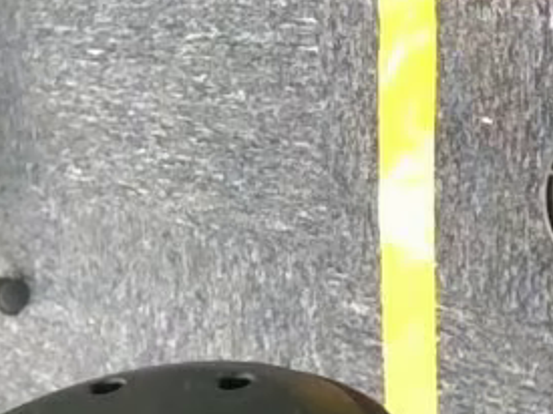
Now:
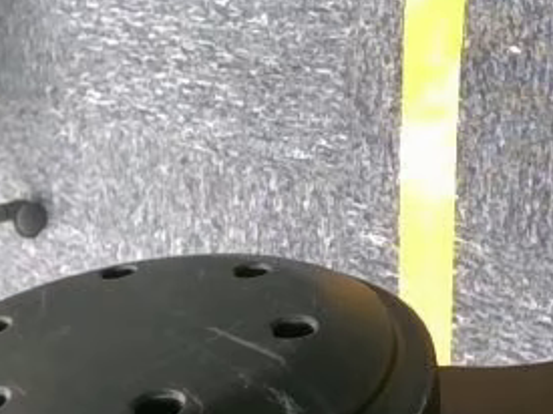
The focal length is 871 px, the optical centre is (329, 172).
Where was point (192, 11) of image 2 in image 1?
[170, 87]
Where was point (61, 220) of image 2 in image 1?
[43, 296]
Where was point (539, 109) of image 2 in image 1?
[513, 177]
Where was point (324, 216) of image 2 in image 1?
[307, 286]
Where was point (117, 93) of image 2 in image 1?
[98, 169]
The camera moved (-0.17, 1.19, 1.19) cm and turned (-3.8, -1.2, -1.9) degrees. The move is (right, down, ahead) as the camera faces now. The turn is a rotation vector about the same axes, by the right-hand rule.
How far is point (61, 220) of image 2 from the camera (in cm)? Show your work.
Match in image 1: (43, 296)
Lens distortion: small
Without the rotation = (43, 296) rotated by (3.8, 1.2, 1.9) degrees = (62, 228)
Shift in y = 228 - 220 = 8 px, too small to triangulate
Depth ≈ 116.7 cm
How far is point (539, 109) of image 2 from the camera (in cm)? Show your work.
Match in image 1: (513, 177)
Lens distortion: small
Without the rotation = (513, 177) rotated by (3.8, 1.2, 1.9) degrees = (533, 126)
Shift in y = 126 - 109 = 17 px
Pixels from centre = 126 - 172 = -46 px
Depth = (focal length * move down - pixels from centre * move ahead) / shift = (871 * 1.19 - (-46) * 1.19) / 17 = (1036.49 - (-54.74)) / 17 = 1091.23 / 17 = 64.2 cm
